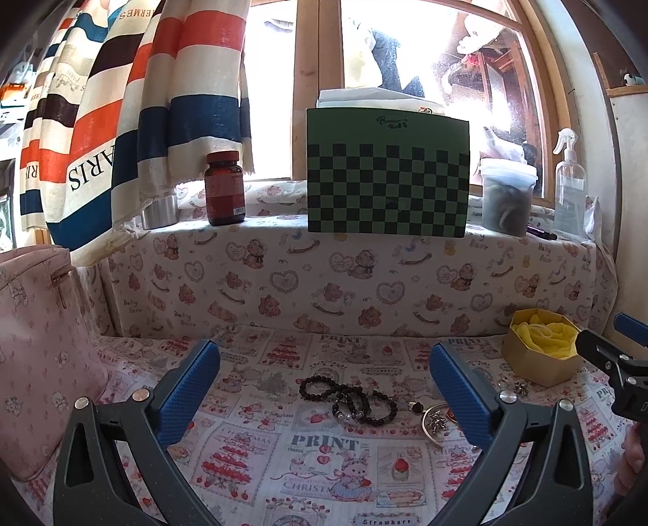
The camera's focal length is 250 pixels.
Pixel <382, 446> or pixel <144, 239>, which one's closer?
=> Pixel <382, 446>, by the look of it.
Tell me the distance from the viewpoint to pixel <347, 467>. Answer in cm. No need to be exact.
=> Around 14 centimeters.
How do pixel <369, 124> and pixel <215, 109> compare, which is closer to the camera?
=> Pixel <369, 124> is closer to the camera.
